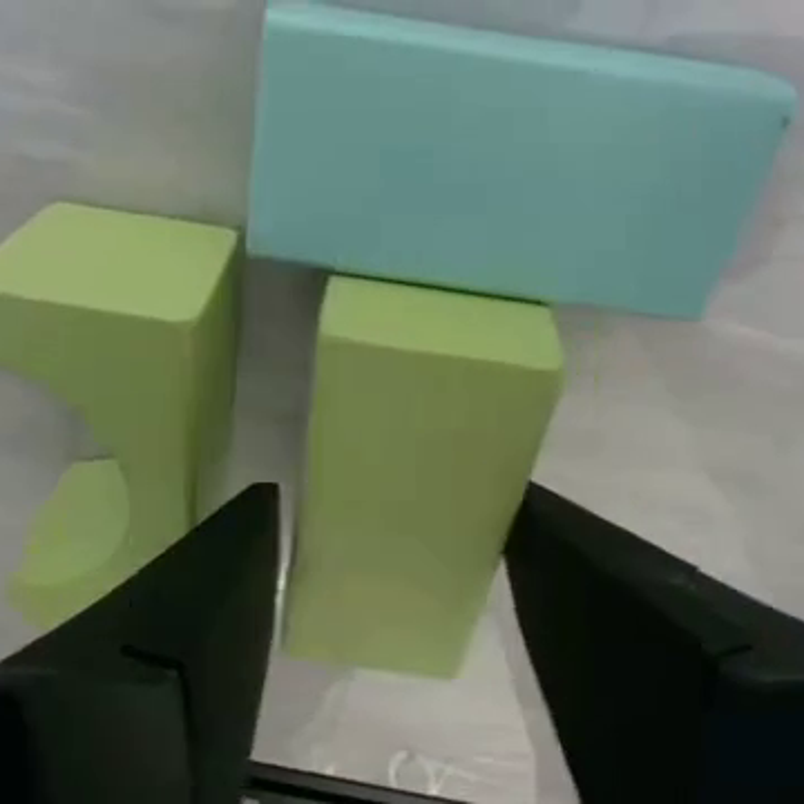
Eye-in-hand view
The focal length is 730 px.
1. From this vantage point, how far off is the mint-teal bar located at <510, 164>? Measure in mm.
84mm.
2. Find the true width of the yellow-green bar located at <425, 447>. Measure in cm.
2.8cm.
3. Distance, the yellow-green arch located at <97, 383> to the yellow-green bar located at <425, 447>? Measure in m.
0.041m.
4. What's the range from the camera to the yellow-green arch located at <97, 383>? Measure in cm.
8.8cm.
